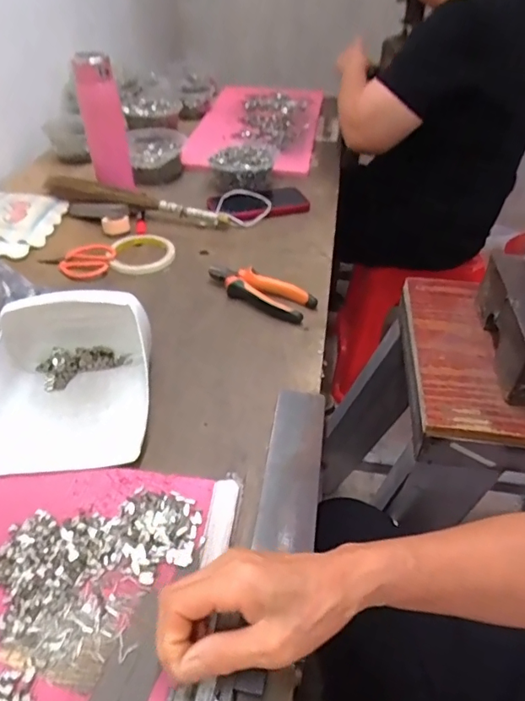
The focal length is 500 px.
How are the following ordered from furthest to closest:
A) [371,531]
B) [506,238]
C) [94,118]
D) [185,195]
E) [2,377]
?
[506,238]
[185,195]
[94,118]
[371,531]
[2,377]

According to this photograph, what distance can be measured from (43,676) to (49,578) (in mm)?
62

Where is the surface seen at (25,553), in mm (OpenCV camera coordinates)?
(-179, 154, 376)

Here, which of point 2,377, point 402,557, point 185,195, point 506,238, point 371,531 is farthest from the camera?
point 506,238

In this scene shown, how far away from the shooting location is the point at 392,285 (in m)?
1.25

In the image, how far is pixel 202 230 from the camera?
0.77 m

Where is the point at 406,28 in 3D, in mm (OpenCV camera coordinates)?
(404, -903, 1393)

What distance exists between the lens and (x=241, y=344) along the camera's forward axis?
1.907 ft

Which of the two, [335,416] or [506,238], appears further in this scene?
[506,238]

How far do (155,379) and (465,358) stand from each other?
1.255ft

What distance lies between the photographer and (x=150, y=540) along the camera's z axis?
0.39 metres

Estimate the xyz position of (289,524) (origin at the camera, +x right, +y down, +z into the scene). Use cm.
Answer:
(2.2, 14.4, 41.0)

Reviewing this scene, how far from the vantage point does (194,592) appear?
0.29 metres

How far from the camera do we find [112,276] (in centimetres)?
68.9

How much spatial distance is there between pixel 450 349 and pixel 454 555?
0.35 m

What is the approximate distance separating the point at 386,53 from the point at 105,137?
1168 millimetres

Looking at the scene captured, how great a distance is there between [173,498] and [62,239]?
0.52 metres

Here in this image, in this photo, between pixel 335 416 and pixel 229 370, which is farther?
pixel 335 416

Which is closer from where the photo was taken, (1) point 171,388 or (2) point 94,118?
(1) point 171,388

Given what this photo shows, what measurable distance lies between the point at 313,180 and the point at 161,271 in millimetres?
396

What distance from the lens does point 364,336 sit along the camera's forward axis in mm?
1376

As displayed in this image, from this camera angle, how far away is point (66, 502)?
415 mm

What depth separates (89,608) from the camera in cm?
35.1
